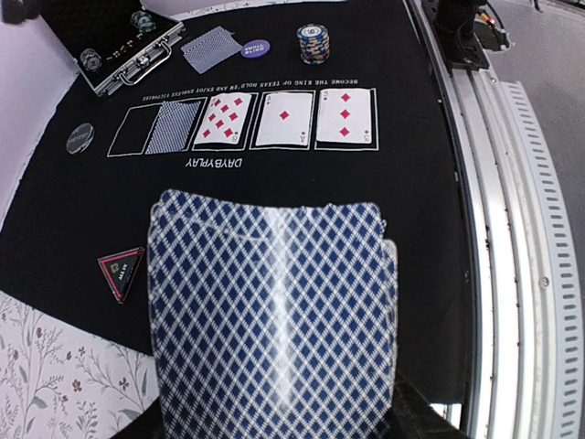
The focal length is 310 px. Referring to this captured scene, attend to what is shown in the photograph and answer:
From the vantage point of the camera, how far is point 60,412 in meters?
0.260

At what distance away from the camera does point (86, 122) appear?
17.98 inches

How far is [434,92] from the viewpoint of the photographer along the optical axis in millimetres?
340

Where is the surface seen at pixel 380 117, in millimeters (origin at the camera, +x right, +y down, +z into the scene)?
(106, -114, 341)

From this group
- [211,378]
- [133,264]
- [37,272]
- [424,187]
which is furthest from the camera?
[37,272]

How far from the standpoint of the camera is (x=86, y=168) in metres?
0.405

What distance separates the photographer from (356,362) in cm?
6.8

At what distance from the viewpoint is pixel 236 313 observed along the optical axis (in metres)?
0.066

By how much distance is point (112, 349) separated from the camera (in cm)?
28.6

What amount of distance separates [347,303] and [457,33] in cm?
47.0

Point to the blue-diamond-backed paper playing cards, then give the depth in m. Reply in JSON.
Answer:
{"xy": [275, 312], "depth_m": 0.068}

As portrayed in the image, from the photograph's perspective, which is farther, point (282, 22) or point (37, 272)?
point (282, 22)

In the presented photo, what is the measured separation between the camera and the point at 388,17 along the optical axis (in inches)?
16.73

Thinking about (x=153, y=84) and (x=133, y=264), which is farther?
(x=153, y=84)

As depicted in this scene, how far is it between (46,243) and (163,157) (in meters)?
0.229

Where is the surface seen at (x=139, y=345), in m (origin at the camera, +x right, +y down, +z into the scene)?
(-0.158, 0.136, 0.282)

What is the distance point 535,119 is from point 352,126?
10.03 inches

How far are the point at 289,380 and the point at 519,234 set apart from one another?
1.007 feet
